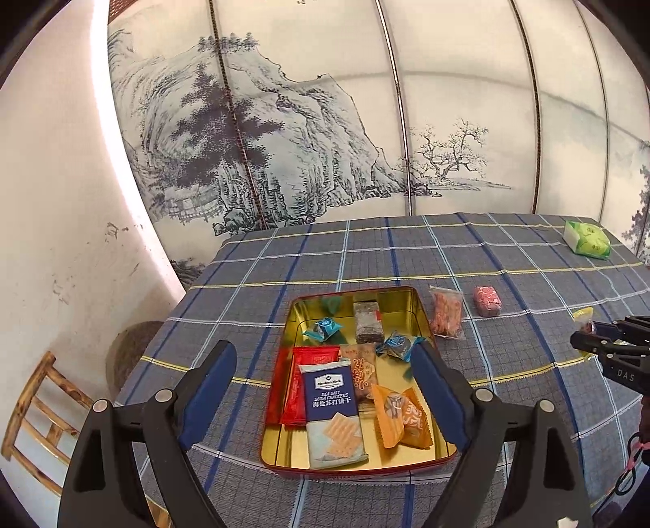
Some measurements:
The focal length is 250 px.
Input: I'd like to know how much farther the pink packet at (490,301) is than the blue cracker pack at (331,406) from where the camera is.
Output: 8cm.
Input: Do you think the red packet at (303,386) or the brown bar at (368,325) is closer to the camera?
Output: The red packet.
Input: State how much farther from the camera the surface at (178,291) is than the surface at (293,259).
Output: 49cm.
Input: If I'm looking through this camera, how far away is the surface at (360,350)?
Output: 30cm.
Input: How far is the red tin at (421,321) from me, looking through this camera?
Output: 31cm.
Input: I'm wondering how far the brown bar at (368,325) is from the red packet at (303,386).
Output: 11cm.
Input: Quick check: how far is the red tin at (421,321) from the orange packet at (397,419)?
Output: 15cm.
